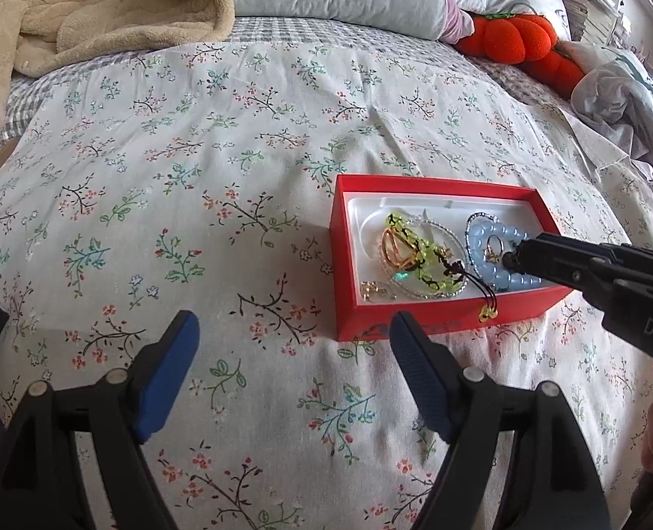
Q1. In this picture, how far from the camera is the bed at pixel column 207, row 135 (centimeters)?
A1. 27 cm

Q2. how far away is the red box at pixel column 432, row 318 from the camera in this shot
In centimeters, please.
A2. 16 cm

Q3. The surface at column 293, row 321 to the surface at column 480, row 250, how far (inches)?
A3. 5 in

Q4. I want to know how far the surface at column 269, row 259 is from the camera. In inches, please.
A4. 8 in

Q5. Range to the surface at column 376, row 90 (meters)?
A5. 0.35 m

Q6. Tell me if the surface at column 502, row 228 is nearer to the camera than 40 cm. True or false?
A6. true

